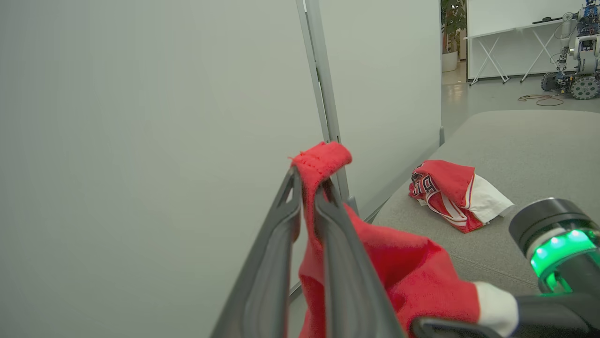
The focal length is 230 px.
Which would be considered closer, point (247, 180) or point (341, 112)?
point (247, 180)

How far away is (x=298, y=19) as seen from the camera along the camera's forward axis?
2.166 feet

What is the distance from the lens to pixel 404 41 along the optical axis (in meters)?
1.026

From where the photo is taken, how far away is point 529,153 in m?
0.674

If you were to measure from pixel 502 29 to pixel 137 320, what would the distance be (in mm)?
4613

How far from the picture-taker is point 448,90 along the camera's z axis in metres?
3.542

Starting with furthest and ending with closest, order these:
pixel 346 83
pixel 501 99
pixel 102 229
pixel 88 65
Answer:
pixel 501 99 → pixel 346 83 → pixel 102 229 → pixel 88 65

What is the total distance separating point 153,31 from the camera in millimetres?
425

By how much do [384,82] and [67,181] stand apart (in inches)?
40.82

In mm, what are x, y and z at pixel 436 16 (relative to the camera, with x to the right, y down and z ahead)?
(709, -757, 1168)

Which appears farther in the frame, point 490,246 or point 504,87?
point 504,87

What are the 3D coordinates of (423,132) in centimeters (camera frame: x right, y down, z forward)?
(68.3, -15.7, 126.9)

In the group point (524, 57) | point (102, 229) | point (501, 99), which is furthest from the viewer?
point (524, 57)

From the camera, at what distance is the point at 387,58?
0.957 m

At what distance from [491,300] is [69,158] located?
1.823 ft

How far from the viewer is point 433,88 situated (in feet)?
4.203

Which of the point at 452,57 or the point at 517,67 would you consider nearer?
the point at 517,67

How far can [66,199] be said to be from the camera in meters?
0.374

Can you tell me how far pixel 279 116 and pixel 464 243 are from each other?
1.778 feet

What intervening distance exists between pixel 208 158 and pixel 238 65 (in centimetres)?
24.0

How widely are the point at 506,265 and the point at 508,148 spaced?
0.509 m

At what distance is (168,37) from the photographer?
1.458ft

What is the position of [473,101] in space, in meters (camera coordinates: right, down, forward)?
(2.177, -0.746, 2.826)
